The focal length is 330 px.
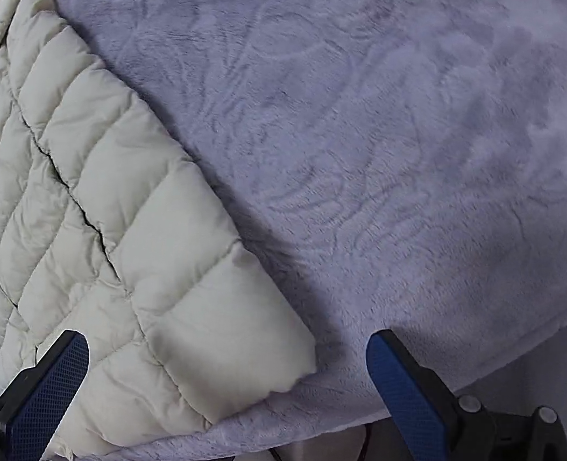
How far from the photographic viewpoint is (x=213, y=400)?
0.369 ft

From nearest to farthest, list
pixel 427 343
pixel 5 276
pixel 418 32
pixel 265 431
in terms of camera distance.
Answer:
1. pixel 418 32
2. pixel 427 343
3. pixel 265 431
4. pixel 5 276

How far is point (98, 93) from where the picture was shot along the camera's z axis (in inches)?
4.88

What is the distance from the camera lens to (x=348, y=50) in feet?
0.327

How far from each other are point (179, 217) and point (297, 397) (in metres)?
0.092

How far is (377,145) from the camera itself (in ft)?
0.346

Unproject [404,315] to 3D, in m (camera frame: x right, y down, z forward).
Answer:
(0.046, 0.031, 0.114)

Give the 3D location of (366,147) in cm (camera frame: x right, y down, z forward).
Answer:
(2.9, -2.8, 10.7)

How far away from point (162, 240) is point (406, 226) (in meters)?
0.089

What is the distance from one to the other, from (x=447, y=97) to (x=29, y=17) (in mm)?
223

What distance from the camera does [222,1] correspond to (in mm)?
106

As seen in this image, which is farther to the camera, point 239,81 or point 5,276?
point 5,276

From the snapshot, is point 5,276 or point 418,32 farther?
point 5,276

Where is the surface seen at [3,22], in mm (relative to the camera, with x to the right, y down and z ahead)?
(-185, -151, 131)

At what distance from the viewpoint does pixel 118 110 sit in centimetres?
12.4

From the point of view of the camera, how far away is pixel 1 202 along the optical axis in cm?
16.1

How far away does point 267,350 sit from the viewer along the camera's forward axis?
10.5 cm

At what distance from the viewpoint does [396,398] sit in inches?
3.38

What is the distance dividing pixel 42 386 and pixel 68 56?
0.502 feet

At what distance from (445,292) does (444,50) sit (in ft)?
0.271

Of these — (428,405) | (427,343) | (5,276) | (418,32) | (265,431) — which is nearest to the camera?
(428,405)

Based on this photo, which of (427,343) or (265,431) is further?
(265,431)

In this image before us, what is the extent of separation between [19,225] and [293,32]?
19.2 cm
